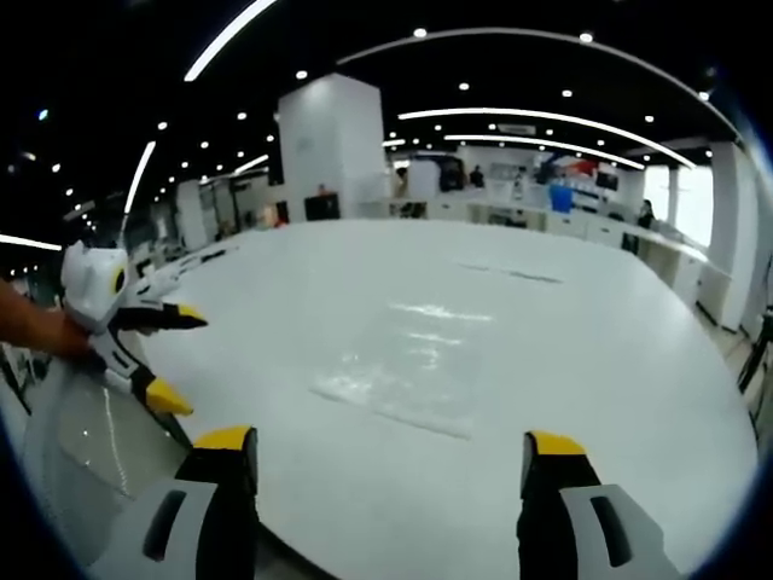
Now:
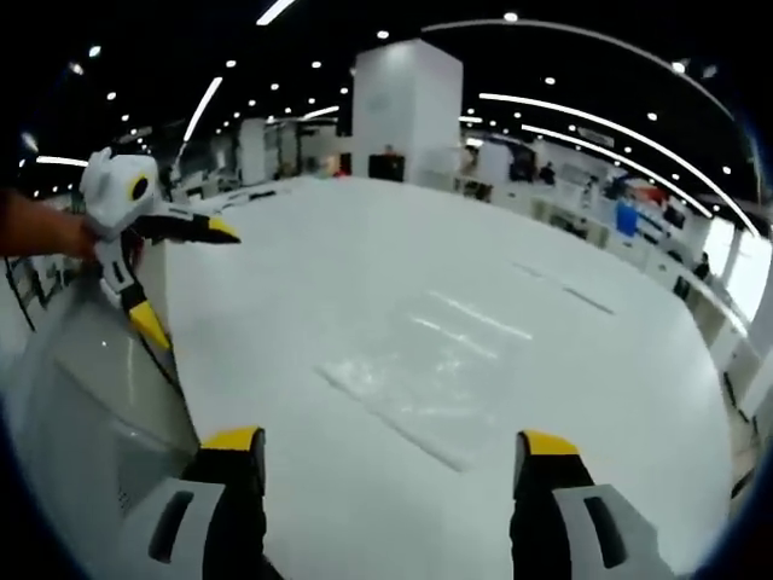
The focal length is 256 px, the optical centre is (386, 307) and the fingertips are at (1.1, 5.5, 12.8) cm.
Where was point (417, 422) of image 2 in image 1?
[410, 409]
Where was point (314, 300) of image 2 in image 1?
[290, 335]
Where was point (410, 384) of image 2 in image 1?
[394, 381]
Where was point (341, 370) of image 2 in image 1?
[330, 384]
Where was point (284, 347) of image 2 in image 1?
[273, 378]
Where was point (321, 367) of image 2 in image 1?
[312, 386]
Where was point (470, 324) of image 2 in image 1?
[434, 322]
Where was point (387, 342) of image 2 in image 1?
[364, 353]
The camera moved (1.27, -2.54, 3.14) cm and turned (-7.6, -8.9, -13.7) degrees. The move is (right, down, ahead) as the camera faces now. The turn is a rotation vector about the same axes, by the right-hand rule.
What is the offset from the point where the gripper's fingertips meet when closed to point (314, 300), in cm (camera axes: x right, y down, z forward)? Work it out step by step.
Match in image 1: (290, 335)
Lens distortion: too large to triangulate
Estimated depth ≈ 33.9 cm
Right of the camera ≈ -9.8 cm
Down from the camera ≈ -1.0 cm
From the fingertips = (right, down, depth) - fingertips = (-9.8, -1.0, 33.9) - (1.1, 5.5, 12.8) = (-10.9, -6.5, 21.1) cm
Is that point where the fingertips would close? no
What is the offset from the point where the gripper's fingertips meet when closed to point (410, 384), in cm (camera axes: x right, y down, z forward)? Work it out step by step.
Match in image 1: (394, 381)
Lens distortion: small
Corrected for the turn = (394, 381) rotated by (7.6, 8.9, 13.7) degrees = (420, 351)
Disparity in y = 351 - 384 = -33 px
Pixels from centre = 351 - 307 = 44 px
Depth = (focal length × move down - pixels from centre × move ahead) / disparity = (256 × (-2.54) - 44 × 3.14) / (-33) = (-650.24 - 138.16) / (-33) = -788.4 / (-33) = 23.9 cm
Right of the camera ≈ 2.3 cm
Down from the camera ≈ 7.4 cm
From the fingertips = (right, down, depth) - fingertips = (2.3, 7.4, 23.9) - (1.1, 5.5, 12.8) = (1.2, 1.9, 11.1) cm
Is that point where the fingertips would close? no
